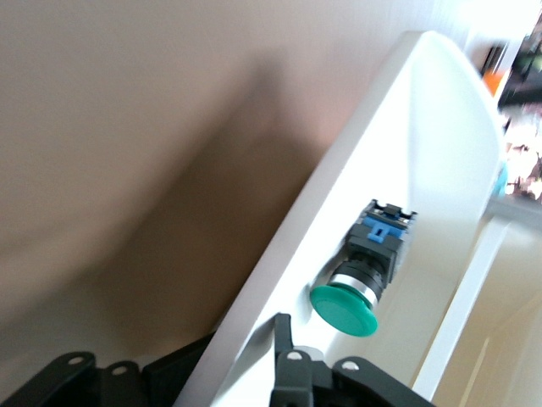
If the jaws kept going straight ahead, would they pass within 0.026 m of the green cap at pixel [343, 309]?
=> No
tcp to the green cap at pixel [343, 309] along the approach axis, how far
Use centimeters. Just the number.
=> 1.6
